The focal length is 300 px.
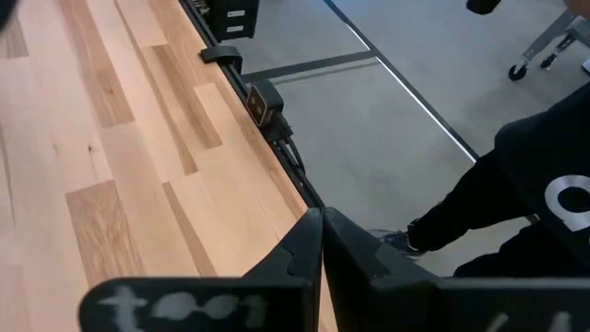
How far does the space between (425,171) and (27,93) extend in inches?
63.47

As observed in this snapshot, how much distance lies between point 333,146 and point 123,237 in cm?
132.2

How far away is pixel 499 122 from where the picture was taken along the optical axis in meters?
1.994

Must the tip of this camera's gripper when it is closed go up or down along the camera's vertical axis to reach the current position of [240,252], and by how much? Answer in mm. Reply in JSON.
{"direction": "down", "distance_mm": 70}

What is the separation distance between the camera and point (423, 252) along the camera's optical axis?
124.5 cm

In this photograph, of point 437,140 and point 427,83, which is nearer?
point 437,140

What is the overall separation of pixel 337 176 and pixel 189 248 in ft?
3.909

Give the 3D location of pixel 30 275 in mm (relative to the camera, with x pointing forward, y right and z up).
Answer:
(265, -239, -96)

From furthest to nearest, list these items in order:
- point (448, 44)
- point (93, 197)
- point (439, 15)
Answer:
point (439, 15) → point (448, 44) → point (93, 197)

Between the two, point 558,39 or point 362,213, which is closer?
point 362,213

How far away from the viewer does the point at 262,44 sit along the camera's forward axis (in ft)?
6.167

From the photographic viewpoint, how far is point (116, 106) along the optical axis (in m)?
0.383

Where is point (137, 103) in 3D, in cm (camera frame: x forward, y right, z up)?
(39.3, -21.1, 8.6)

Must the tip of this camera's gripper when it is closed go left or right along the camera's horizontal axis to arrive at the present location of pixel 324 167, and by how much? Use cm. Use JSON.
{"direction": "right", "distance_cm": 12.8}

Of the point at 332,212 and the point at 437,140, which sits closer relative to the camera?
the point at 332,212

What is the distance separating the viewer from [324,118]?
1647 millimetres

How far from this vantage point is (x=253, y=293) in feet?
0.114

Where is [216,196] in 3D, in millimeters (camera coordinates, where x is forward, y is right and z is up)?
(347, -94, -33)

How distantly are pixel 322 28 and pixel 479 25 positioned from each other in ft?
5.489

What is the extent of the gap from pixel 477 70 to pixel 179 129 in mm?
2557

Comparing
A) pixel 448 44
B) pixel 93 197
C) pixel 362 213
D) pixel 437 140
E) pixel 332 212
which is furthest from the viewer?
pixel 448 44

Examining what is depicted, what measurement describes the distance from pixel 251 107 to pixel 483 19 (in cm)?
332.7

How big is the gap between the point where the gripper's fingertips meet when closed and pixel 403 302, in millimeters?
67

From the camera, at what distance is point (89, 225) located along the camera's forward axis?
0.980 feet

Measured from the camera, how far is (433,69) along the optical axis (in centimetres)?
216.4

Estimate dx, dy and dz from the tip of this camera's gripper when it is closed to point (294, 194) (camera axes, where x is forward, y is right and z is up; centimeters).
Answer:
(26.5, -1.3, -1.3)

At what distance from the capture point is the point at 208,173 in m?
0.362
